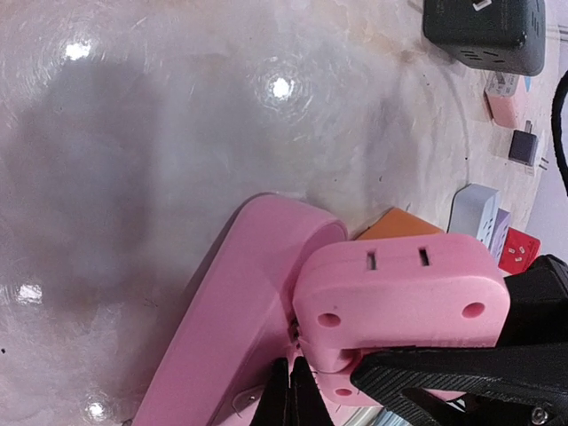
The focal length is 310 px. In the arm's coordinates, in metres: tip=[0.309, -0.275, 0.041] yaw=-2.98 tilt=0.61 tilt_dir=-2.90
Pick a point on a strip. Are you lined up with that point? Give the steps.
Strip: at (236, 311)
Going straight down, the gripper lands at: (233, 307)
Error right in the image ≈ -0.010 m
Error up in the image ≈ 0.024 m
Image right, in the arm's axes = (cos(yaw), sin(yaw)) = (cos(-2.98), sin(-2.98)) = (-0.987, -0.161)
Image up, in the arm's axes = (-sin(yaw), cos(yaw)) = (0.161, -0.987)
Move = error right * image right + error up * image up = -0.010 * (-0.987, -0.161) + 0.024 * (0.161, -0.987) = (0.014, -0.022) m
Target = tip + move = (0.309, -0.275) + (0.014, -0.022) = (0.323, -0.297) m
Length of the move = sqrt(0.014^2 + (-0.022)^2) = 0.026 m
Lined up (within 0.02 m)? 0.026 >= 0.02, so no
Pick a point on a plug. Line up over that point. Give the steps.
Plug: at (398, 288)
Going straight down, the gripper lands at: (233, 307)
Error right in the image ≈ 0.014 m
Error up in the image ≈ 0.041 m
Image right, in the arm's axes = (cos(yaw), sin(yaw)) = (cos(-2.98), sin(-2.98)) = (-0.987, -0.161)
Image up, in the arm's axes = (-sin(yaw), cos(yaw)) = (0.161, -0.987)
Move = error right * image right + error up * image up = 0.014 * (-0.987, -0.161) + 0.041 * (0.161, -0.987) = (-0.007, -0.043) m
Target = tip + move = (0.309, -0.275) + (-0.007, -0.043) = (0.302, -0.318) m
Length of the move = sqrt((-0.007)^2 + (-0.043)^2) = 0.044 m
Lined up before the move (within 0.02 m)? 0.044 >= 0.02, so no
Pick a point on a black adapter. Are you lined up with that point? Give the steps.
Black adapter: at (485, 31)
Going straight down, the gripper lands at: (233, 307)
Error right in the image ≈ 0.115 m
Error up in the image ≈ 0.116 m
Image right, in the arm's axes = (cos(yaw), sin(yaw)) = (cos(-2.98), sin(-2.98)) = (-0.987, -0.161)
Image up, in the arm's axes = (-sin(yaw), cos(yaw)) = (0.161, -0.987)
Move = error right * image right + error up * image up = 0.115 * (-0.987, -0.161) + 0.116 * (0.161, -0.987) = (-0.095, -0.133) m
Target = tip + move = (0.309, -0.275) + (-0.095, -0.133) = (0.214, -0.408) m
Length of the move = sqrt((-0.095)^2 + (-0.133)^2) = 0.163 m
Lined up (within 0.02 m)? 0.163 >= 0.02, so no
